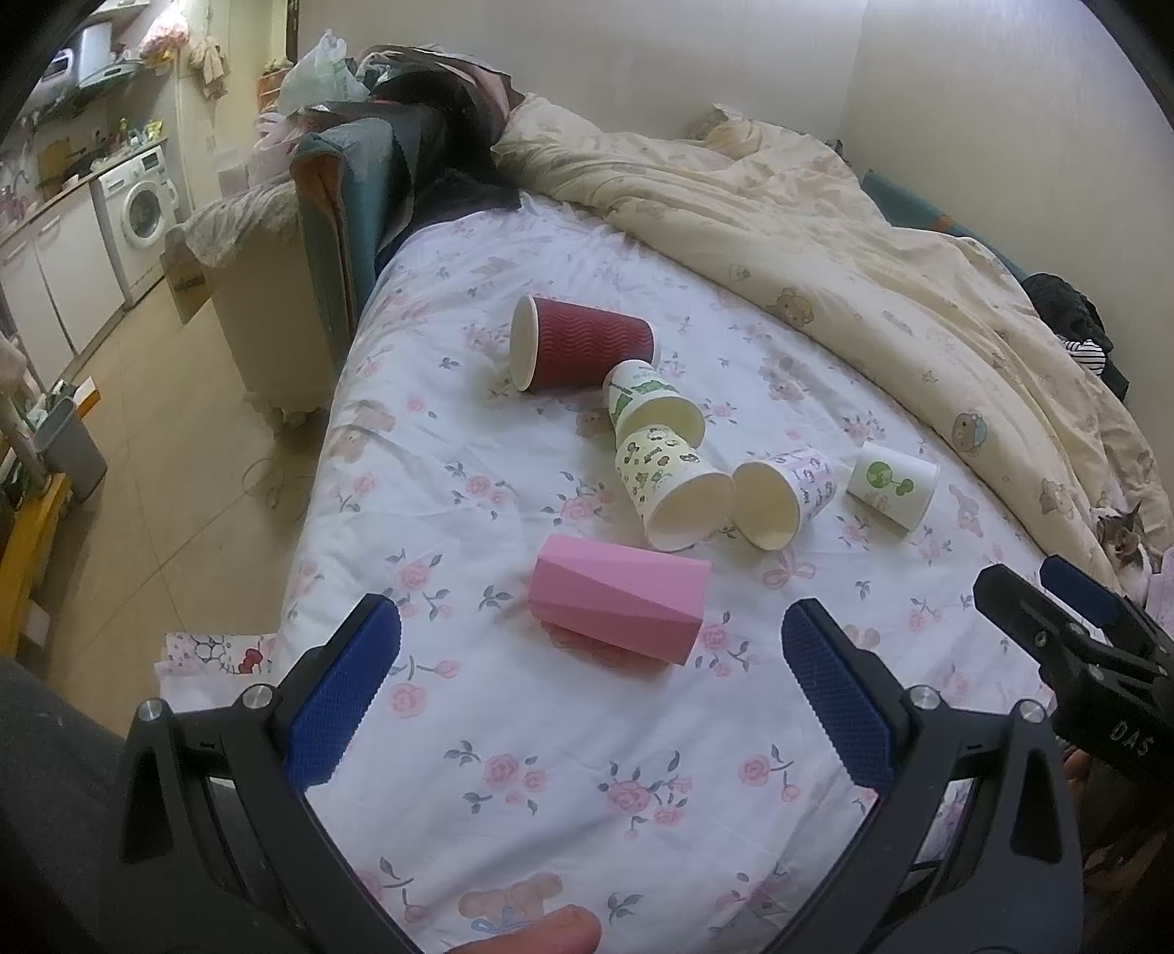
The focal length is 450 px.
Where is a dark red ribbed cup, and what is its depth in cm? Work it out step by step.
Pixel: (579, 343)
Edge pixels: (581, 305), (581, 389)
Apparent span = 389 - 305 = 84 px
True span ≈ 7.5 cm
Distance = focal length · true span / apparent span = 450 · 7.5 / 84 = 40.2 cm
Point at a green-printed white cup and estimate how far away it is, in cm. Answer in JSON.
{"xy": [649, 401], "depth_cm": 31.9}
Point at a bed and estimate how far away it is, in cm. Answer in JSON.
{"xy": [514, 770], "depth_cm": 19.4}
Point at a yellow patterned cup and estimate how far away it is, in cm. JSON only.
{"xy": [671, 484], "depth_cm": 27.5}
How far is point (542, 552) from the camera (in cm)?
24.8
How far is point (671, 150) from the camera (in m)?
1.043
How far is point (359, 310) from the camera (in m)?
0.478
